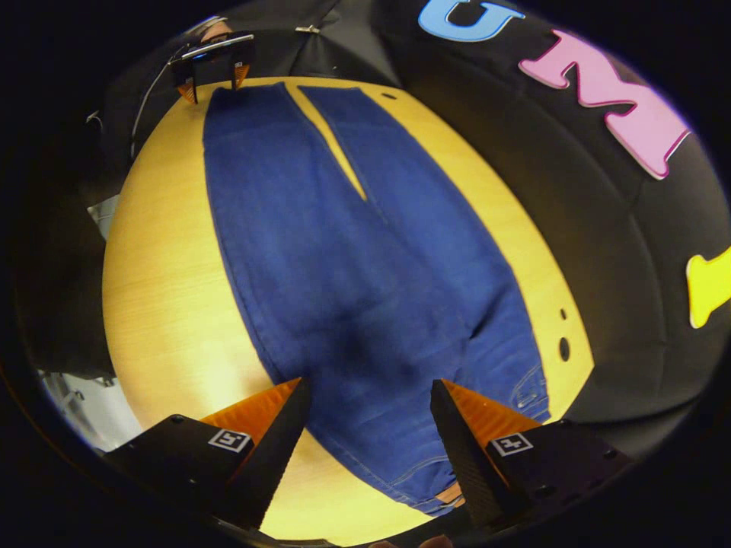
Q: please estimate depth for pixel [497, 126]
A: 40.7cm
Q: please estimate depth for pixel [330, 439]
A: 17.7cm
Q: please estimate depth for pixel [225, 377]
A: 18.3cm
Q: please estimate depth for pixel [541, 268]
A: 36.7cm
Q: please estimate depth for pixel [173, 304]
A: 19.4cm
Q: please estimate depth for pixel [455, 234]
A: 33.1cm
